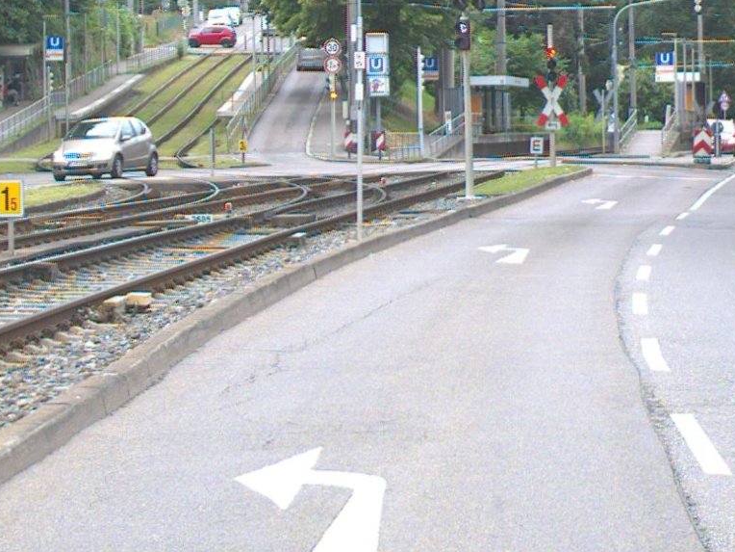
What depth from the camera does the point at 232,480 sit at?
13841 mm

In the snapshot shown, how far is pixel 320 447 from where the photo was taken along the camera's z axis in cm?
1519

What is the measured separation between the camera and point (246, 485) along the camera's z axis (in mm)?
13668

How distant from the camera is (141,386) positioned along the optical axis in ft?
57.6

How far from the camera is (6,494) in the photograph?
13052 millimetres

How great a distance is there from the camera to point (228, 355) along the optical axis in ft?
68.2

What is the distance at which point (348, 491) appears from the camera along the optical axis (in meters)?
13.3

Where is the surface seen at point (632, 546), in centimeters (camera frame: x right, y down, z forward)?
(93, 95, 1165)

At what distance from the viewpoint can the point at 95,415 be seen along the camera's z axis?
15650 millimetres

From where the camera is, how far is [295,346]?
21660 millimetres

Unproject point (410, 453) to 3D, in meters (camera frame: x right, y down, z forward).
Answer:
(0.19, 0.79, 14.90)

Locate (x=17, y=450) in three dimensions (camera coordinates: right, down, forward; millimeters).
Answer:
(-1470, 727, 13895)

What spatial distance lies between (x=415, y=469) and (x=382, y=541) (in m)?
2.36
